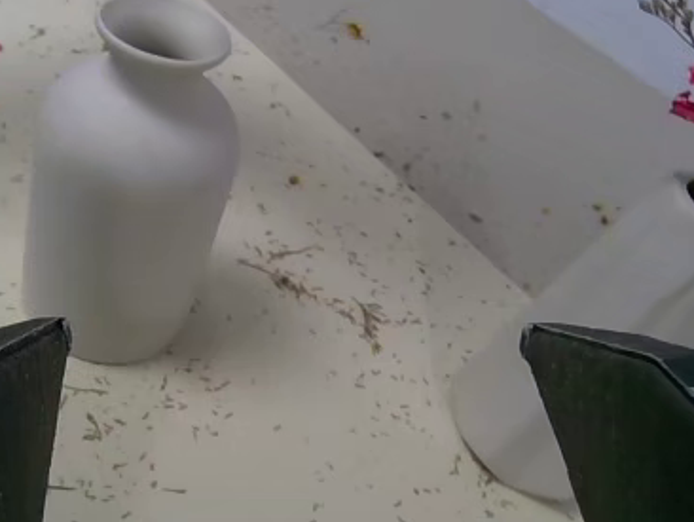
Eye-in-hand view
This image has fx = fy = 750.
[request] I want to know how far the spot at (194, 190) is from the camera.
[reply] 0.26 metres or so.
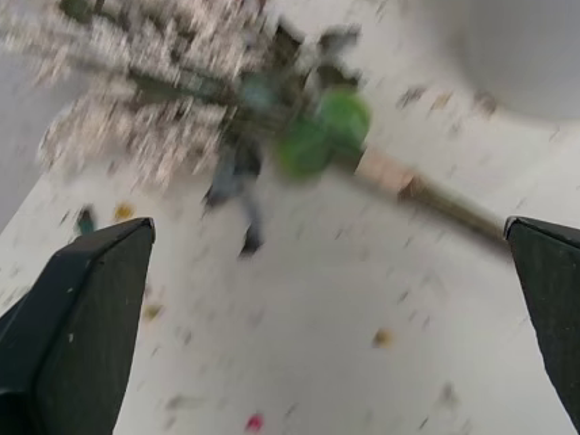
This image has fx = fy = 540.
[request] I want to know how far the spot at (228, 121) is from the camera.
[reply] 0.23 metres or so.
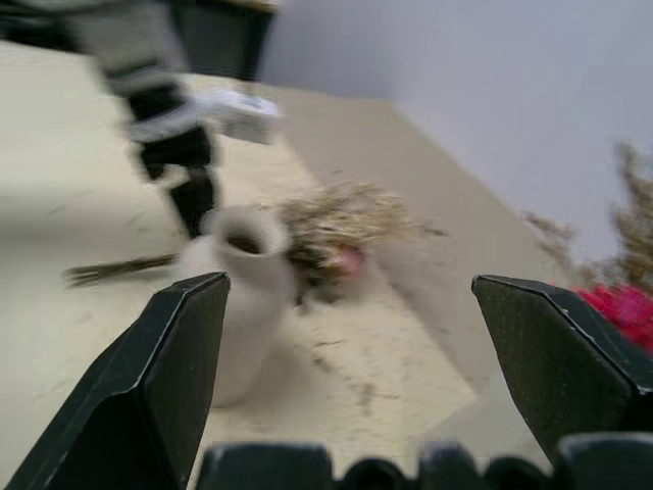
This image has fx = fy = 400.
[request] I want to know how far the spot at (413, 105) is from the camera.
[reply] 0.91 metres or so.
